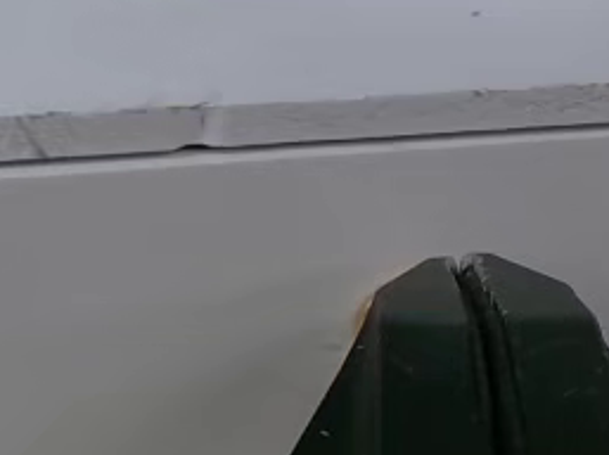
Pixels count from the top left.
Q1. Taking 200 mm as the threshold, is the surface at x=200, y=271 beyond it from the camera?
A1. No

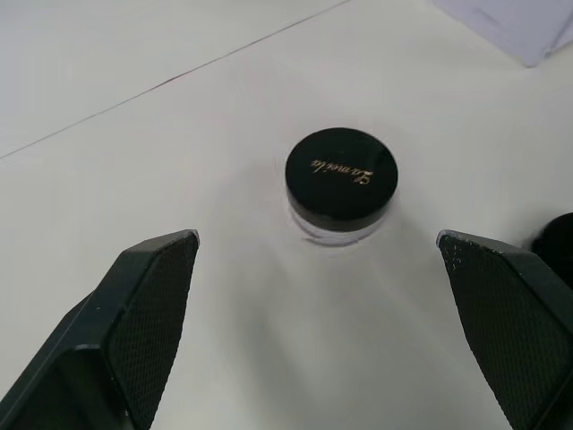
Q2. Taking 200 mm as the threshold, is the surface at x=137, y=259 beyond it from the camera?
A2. No

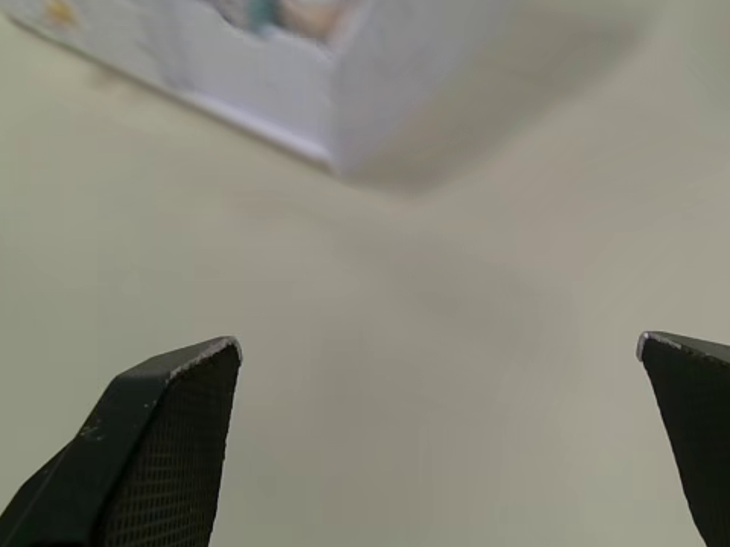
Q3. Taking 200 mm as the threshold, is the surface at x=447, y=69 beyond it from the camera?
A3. Yes

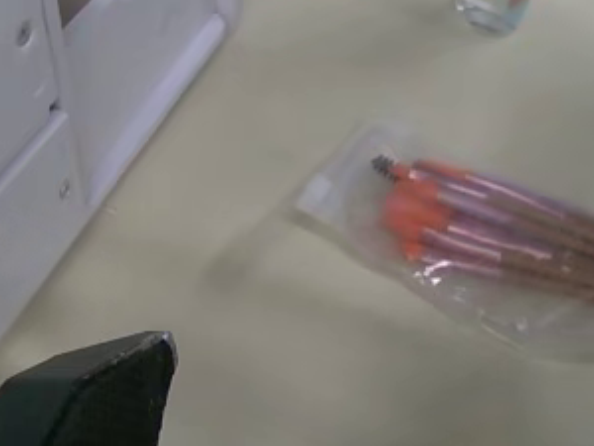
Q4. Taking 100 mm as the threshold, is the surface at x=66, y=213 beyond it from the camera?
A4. Yes

